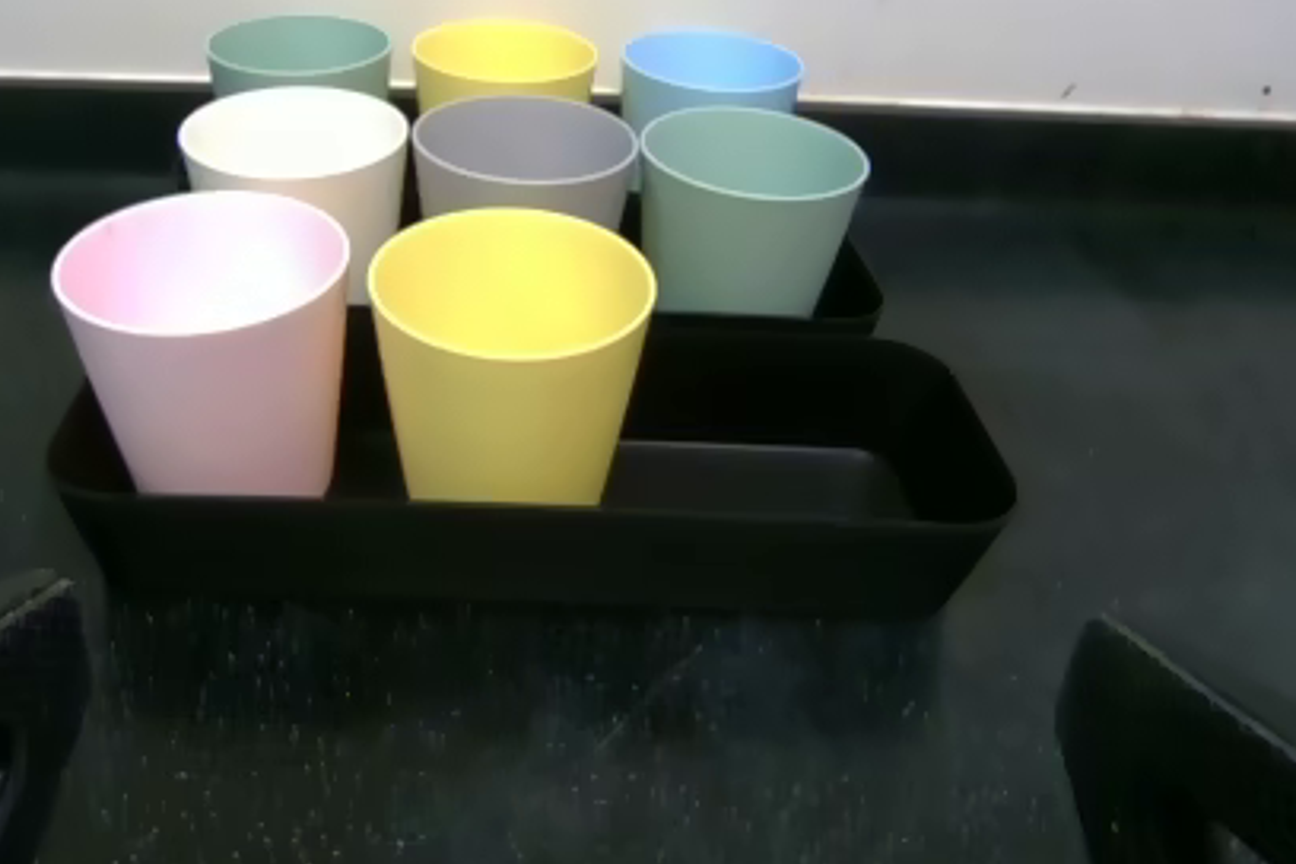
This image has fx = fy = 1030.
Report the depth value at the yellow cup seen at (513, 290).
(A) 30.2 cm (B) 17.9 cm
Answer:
(A)
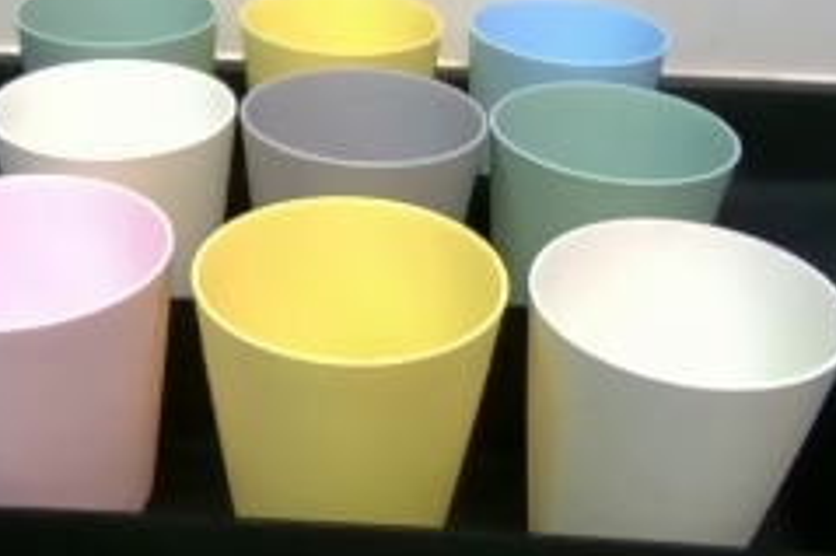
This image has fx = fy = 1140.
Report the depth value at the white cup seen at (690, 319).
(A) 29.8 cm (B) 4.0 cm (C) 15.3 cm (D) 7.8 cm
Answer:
(A)
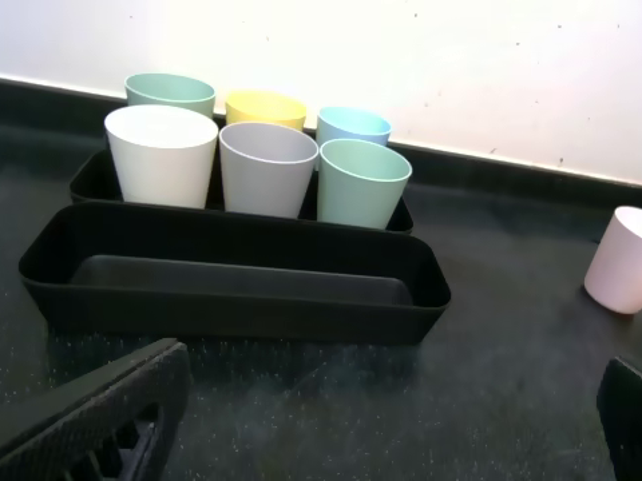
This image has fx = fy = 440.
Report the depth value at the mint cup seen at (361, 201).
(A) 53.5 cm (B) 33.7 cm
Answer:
(B)
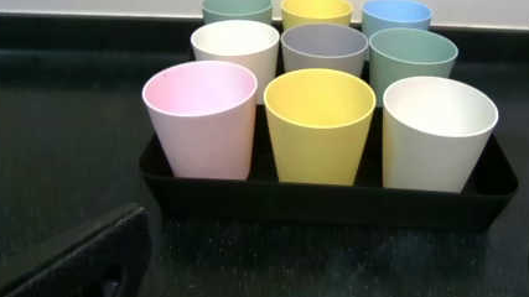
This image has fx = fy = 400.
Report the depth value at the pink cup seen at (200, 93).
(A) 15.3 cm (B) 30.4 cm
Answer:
(B)
